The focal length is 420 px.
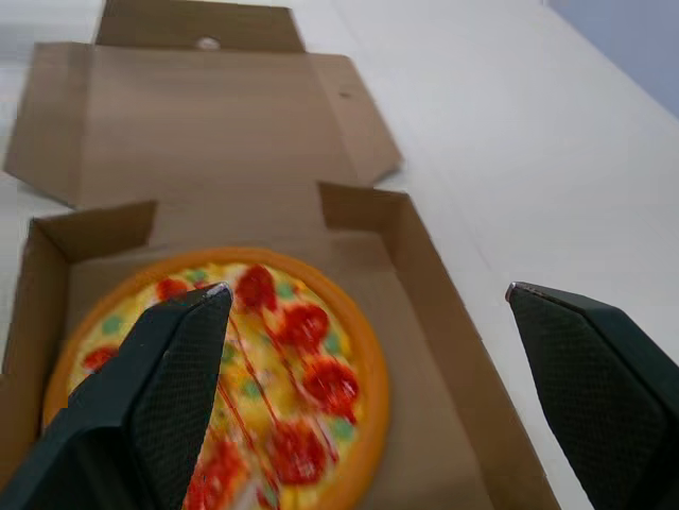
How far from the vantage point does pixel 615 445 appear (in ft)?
0.216

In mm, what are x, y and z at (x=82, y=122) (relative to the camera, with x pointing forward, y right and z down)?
(326, -205, -105)

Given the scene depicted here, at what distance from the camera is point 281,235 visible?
296 millimetres

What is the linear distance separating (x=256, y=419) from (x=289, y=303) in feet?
0.218

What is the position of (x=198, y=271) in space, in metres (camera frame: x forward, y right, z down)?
(0.250, -0.086, 0.010)

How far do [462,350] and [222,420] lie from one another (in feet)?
0.443

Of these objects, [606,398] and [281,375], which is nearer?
[606,398]

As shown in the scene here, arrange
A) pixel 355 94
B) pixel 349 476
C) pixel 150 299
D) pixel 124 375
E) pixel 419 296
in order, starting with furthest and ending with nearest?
pixel 355 94 → pixel 419 296 → pixel 150 299 → pixel 349 476 → pixel 124 375

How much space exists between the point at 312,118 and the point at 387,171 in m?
0.092

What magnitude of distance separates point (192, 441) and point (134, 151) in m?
0.300

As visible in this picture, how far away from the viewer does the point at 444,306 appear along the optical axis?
0.826ft

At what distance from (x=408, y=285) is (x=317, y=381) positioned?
9.8 cm

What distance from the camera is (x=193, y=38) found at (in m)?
0.415

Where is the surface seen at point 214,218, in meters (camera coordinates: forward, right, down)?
(0.295, -0.090, -0.026)

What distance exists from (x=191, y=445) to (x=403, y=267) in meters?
0.226

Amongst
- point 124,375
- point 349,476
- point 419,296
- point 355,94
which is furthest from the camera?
point 355,94

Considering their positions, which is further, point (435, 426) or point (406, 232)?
point (406, 232)

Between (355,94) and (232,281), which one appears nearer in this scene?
(232,281)

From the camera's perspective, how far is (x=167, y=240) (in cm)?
27.7

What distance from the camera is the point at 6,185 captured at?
0.282 meters

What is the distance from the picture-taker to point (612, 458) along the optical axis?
0.067 m

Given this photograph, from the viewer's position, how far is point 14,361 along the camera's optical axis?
0.597ft

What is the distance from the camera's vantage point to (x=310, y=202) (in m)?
0.319
